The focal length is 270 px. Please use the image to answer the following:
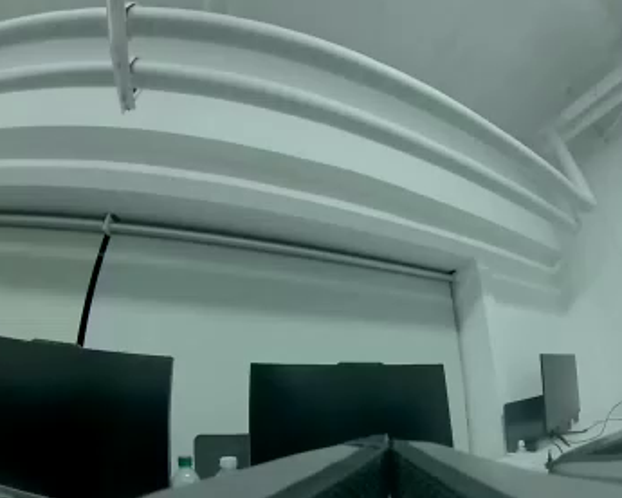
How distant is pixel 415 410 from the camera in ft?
1.884

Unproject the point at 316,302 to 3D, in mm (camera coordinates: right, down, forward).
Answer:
(19, 225, 1164)

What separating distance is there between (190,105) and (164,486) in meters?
1.233

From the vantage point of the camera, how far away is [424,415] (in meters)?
0.571

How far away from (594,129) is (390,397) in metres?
2.651

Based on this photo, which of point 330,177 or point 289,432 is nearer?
point 289,432

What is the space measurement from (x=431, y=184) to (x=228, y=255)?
0.998m

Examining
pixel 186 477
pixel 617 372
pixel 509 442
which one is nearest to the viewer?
pixel 186 477

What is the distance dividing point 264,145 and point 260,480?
1144mm

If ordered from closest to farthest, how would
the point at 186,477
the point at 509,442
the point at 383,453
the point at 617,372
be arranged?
the point at 383,453 → the point at 186,477 → the point at 509,442 → the point at 617,372

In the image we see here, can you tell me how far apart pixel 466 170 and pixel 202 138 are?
104.5 centimetres

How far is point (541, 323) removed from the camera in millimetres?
1265

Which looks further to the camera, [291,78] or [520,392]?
[291,78]

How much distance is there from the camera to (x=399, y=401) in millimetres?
582

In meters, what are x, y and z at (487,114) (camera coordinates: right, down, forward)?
(1.228, -1.084, 1.734)

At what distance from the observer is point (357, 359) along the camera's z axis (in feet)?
3.536

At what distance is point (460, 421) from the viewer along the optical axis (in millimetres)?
1027

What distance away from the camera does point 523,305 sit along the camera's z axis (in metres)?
1.277

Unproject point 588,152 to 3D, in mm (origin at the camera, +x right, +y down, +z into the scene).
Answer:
(2113, -953, 1496)

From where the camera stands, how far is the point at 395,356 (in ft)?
3.698

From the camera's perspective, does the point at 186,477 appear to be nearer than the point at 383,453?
No

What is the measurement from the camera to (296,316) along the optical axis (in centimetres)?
111.0

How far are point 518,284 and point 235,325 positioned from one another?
5.206 feet
